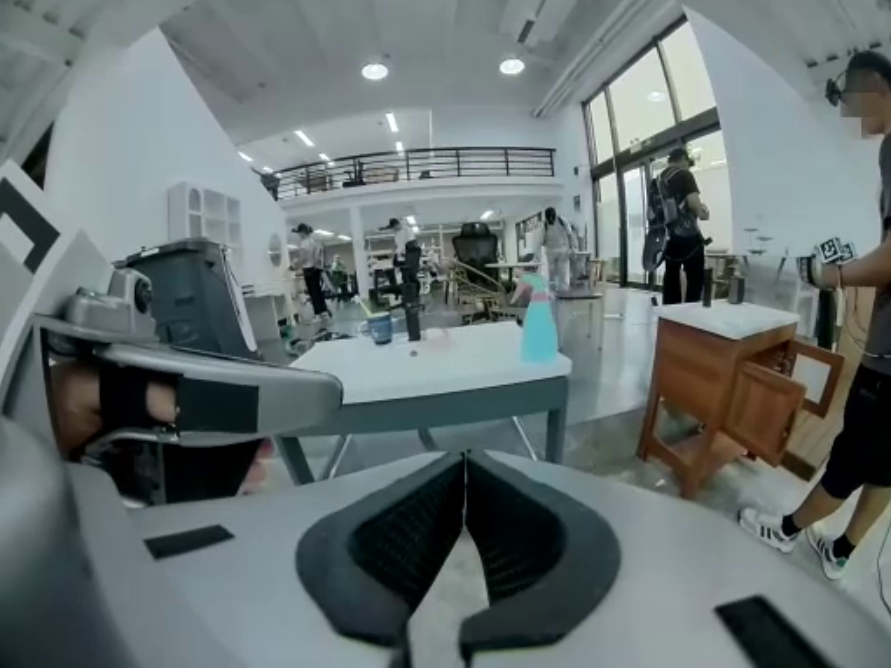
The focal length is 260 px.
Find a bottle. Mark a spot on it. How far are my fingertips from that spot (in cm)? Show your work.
Where the fingertips would meet: at (453, 445), depth ≈ 10.7 cm
Bottle: at (538, 329), depth ≈ 55.3 cm
Ahead = object depth − fingertip depth = 55.3 − 10.7 = 44.6 cm
Right of the fingertips ≈ 15.4 cm
Down from the fingertips ≈ -3.5 cm
Total distance = √(ahead² + right² + down²) = √(44.6² + 15.4² + (-3.5)²) = 47.3 cm
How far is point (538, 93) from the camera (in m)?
5.19
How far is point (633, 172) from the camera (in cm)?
408.6
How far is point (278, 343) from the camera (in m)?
2.69
